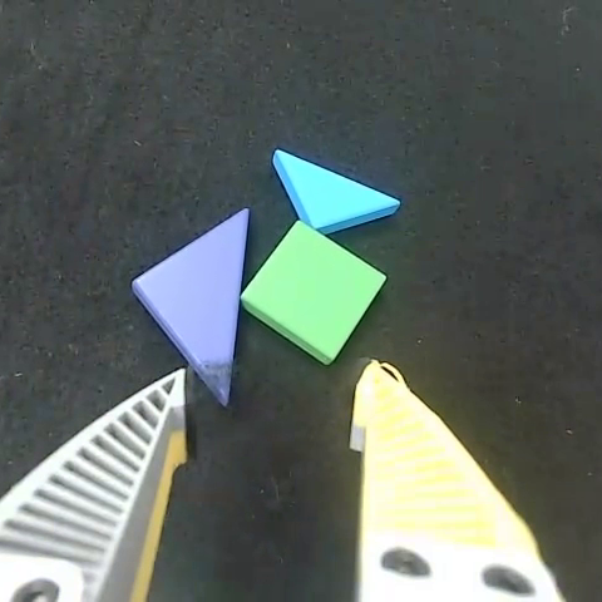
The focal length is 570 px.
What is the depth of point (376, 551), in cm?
7.5
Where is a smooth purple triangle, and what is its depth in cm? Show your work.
Location: (196, 296)
Edge pixels: (137, 296), (239, 307)
Size in pixels = √((239 - 137)² + (307 - 296)²) = 103 px
Physical size ≈ 3.2 cm
Distance from the camera = focal length · physical size / size in pixels = 570 · 3.2 / 103 = 17.7 cm
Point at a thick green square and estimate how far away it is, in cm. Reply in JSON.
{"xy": [312, 289], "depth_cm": 18.0}
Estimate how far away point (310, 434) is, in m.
0.17
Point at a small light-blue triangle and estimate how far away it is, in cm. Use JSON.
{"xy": [334, 198], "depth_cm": 19.4}
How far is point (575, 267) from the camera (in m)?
0.20
